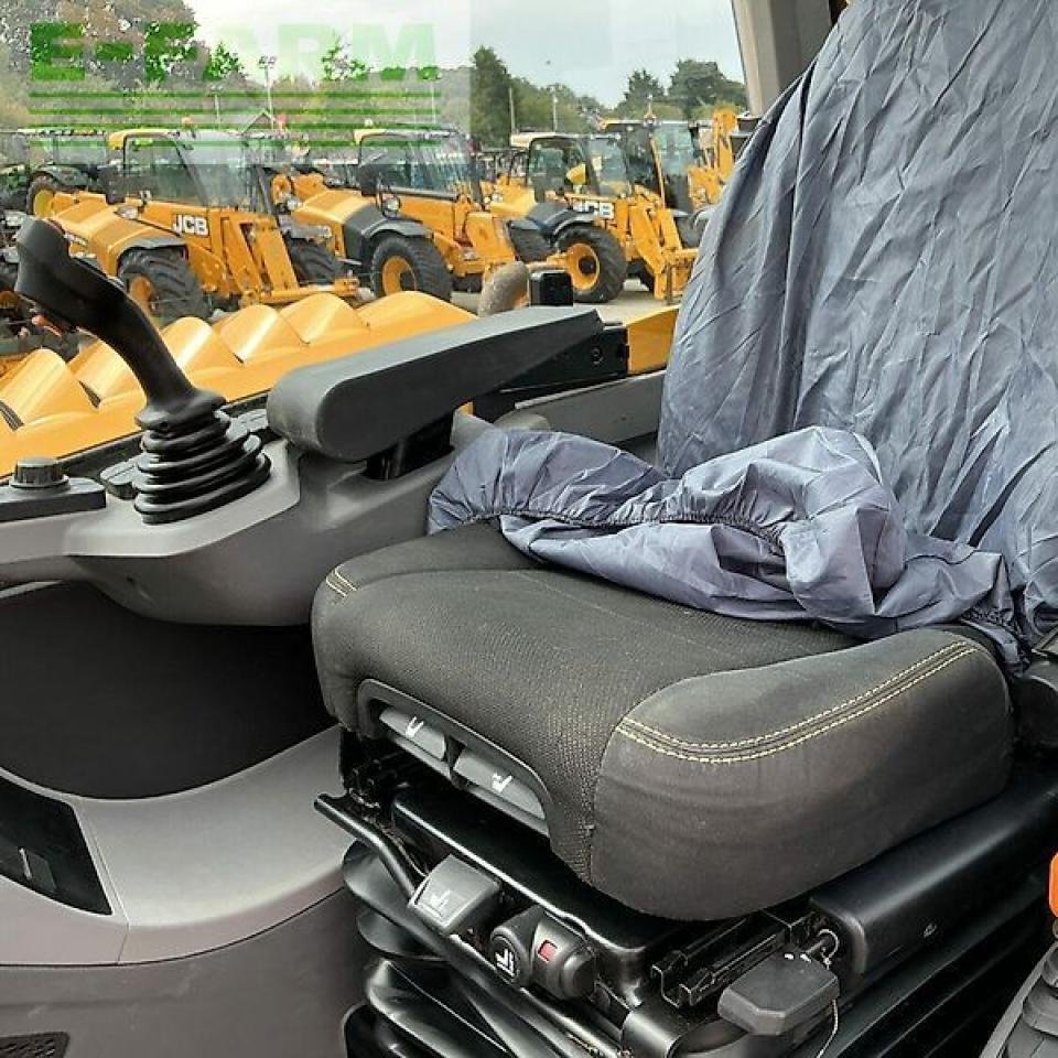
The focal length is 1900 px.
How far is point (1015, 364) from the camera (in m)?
1.583
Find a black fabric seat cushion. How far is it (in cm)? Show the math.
Pixel: (670, 716)
Edge pixels: (315, 621), (992, 796)
Size in pixels = √((992 − 315)² + (796 − 621)²) = 699 px
True size ≈ 47.9 cm
Distance = focal length × true size / size in pixels = 1900 × 47.9 / 699 = 130.2 cm
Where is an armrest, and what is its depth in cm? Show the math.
Pixel: (417, 379)
Edge pixels: (276, 431), (597, 315)
Size in pixels = √((597 − 276)² + (431 − 315)²) = 341 px
True size ≈ 29.9 cm
Distance = focal length × true size / size in pixels = 1900 × 29.9 / 341 = 166.6 cm
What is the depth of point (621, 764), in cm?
123.6
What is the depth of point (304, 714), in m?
1.843
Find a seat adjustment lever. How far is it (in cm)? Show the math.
Pixel: (779, 995)
Edge pixels: (720, 1014), (837, 975)
Size in pixels = √((837 − 720)² + (1014 − 975)²) = 123 px
True size ≈ 8.1 cm
Distance = focal length × true size / size in pixels = 1900 × 8.1 / 123 = 125.1 cm
